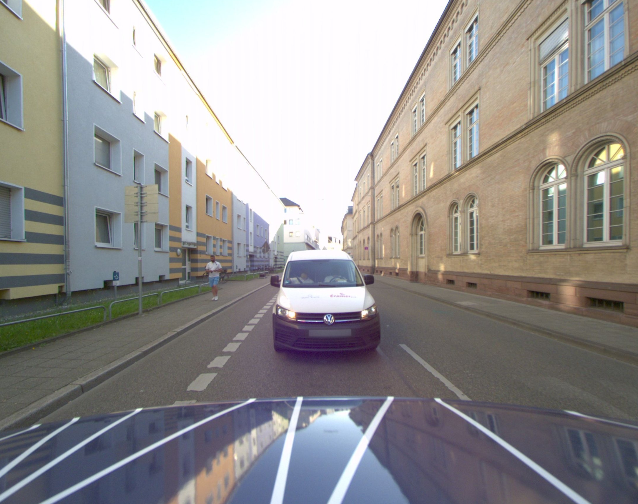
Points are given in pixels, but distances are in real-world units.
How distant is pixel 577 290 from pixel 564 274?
643mm

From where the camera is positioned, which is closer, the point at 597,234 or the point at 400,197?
the point at 597,234

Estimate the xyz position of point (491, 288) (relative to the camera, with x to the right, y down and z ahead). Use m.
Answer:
(6.72, 1.44, 11.01)

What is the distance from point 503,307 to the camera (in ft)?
30.7

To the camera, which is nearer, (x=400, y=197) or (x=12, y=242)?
(x=12, y=242)

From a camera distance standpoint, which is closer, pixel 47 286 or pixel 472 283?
pixel 47 286

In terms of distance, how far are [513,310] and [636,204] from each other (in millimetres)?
3830

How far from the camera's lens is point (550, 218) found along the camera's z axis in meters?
9.13

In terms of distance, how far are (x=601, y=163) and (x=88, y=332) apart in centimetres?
1296

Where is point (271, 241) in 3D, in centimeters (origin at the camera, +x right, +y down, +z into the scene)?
(-734, -156, 4025)

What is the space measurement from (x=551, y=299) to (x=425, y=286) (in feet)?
27.6

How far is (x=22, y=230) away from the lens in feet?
20.4

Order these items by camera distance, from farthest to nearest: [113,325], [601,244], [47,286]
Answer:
1. [601,244]
2. [47,286]
3. [113,325]

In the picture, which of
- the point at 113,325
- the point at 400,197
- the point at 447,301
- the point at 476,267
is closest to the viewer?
the point at 113,325

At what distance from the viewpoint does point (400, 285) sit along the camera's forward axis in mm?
17928

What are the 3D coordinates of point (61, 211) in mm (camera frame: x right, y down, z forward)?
(-7471, -1168, 7279)

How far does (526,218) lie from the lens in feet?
31.0

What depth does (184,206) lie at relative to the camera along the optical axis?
583 inches

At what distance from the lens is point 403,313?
28.8 ft

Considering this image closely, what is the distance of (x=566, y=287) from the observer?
7937 mm

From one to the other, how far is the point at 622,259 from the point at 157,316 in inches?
463

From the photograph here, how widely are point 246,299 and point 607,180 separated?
11917mm

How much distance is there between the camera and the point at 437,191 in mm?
16022
